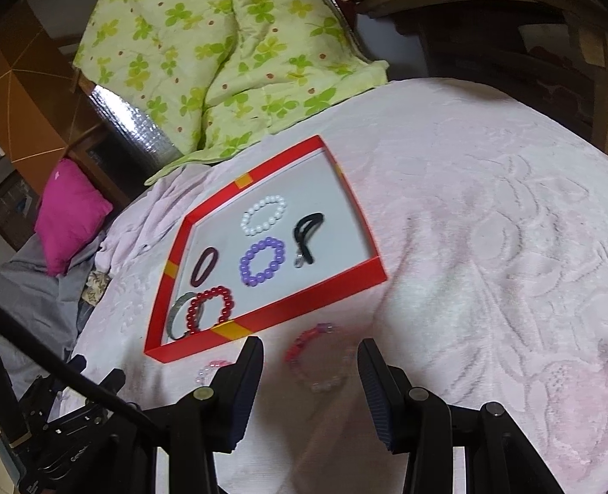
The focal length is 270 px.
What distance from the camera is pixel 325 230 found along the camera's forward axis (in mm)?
264

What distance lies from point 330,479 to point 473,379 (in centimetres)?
10.8

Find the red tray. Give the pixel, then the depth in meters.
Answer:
(260, 321), 0.212 meters

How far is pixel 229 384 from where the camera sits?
78 millimetres

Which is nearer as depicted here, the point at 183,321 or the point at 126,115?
the point at 183,321

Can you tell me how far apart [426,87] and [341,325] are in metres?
0.513

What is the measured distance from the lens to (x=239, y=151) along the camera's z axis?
66.9cm

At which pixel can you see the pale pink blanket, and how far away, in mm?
[498,250], 164 mm

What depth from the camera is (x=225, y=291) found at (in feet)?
0.879

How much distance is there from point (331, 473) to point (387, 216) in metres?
0.222

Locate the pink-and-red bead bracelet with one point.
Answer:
(318, 365)

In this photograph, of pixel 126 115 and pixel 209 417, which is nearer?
pixel 209 417

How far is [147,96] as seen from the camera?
758 mm

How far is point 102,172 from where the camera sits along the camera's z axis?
32.15 inches

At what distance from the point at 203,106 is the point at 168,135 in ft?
0.594

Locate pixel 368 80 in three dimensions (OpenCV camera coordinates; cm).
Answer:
(15.5, -41.3, 54.5)

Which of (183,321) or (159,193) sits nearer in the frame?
(183,321)

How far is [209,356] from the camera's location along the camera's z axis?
0.233m

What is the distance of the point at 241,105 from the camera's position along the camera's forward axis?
741 mm

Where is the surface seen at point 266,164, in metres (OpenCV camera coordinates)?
(-0.058, -0.130, 0.399)
